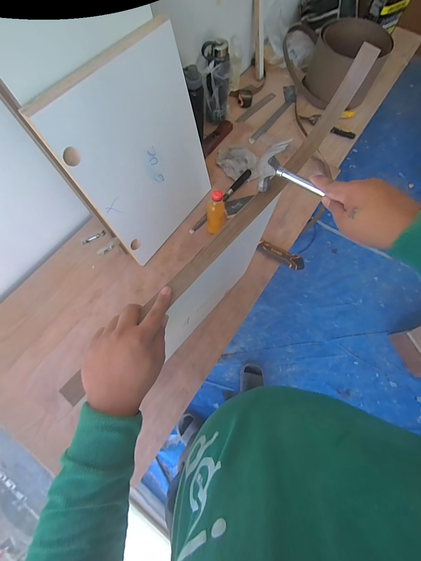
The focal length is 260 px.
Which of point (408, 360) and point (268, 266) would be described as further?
point (408, 360)

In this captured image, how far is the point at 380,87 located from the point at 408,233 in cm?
122.4

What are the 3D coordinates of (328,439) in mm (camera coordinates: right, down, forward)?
(110, 149, 241)

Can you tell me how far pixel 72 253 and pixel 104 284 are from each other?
0.477 ft

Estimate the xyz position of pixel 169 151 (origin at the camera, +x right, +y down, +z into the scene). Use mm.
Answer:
(-112, -350, 697)

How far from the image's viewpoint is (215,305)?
2.559ft

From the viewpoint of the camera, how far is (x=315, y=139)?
0.47 metres

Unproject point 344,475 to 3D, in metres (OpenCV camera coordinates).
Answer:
(0.105, 0.153, 0.202)

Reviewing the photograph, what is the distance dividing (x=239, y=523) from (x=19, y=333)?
778 millimetres

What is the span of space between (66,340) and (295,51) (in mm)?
1495

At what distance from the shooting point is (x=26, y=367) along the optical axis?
701 mm

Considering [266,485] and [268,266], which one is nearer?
[266,485]

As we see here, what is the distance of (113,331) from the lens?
322 millimetres

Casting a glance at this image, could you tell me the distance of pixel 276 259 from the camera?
2.743 ft

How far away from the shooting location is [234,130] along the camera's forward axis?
105.4 cm

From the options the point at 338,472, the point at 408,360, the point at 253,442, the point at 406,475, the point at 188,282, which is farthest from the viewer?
the point at 408,360

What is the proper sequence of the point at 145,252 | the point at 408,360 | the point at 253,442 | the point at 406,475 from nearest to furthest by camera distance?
1. the point at 406,475
2. the point at 253,442
3. the point at 145,252
4. the point at 408,360

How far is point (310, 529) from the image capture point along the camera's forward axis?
0.17m

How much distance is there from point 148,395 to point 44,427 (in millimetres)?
268

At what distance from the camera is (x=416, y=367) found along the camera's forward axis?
123.0cm

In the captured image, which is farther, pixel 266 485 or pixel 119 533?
pixel 119 533

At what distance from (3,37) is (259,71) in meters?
1.09

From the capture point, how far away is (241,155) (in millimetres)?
973
